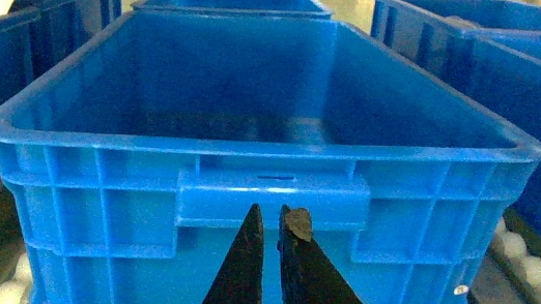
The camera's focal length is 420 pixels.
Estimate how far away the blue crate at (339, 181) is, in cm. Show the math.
True size ≈ 29.3 cm
Edge pixels: (3, 179), (524, 183)
Apparent size = √((524 - 3)² + (183 - 179)²) = 521 px
Depth = focal length × true size / apparent size = 420 × 29.3 / 521 = 23.6 cm
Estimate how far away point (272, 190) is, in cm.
21.8
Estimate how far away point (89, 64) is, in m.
0.379
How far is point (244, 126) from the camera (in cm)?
62.6
